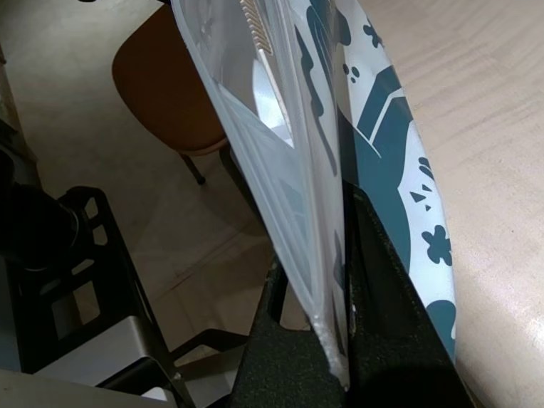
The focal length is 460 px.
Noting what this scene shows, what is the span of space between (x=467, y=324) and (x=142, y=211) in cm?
133.2

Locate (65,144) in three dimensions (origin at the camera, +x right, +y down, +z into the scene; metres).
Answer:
(-0.793, -0.228, 1.785)

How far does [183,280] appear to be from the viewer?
1.27 m

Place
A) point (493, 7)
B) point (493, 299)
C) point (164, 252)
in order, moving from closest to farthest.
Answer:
point (493, 299), point (493, 7), point (164, 252)

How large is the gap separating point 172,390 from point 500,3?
1.498ft

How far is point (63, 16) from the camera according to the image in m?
2.30

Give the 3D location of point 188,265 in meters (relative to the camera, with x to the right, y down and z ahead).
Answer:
(-0.232, 0.171, 1.287)

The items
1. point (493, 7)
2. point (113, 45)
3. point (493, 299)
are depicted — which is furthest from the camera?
point (113, 45)

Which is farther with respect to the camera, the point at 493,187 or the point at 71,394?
the point at 71,394

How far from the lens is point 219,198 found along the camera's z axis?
4.480ft

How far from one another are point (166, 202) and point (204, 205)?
0.457 ft

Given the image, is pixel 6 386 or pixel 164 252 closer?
pixel 6 386

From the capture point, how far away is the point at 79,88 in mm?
1929

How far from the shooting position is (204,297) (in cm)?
121.6

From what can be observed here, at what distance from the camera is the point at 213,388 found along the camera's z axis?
810 mm

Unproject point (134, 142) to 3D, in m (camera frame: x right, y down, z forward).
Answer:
(-0.481, -0.217, 1.632)

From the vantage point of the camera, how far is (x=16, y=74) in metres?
2.21

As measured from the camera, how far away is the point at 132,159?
1.59 metres

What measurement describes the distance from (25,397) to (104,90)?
1755 mm

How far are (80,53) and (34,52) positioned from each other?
350 millimetres

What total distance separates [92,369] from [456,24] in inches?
18.64

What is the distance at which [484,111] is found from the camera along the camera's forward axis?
0.885 feet

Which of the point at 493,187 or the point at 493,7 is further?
the point at 493,7
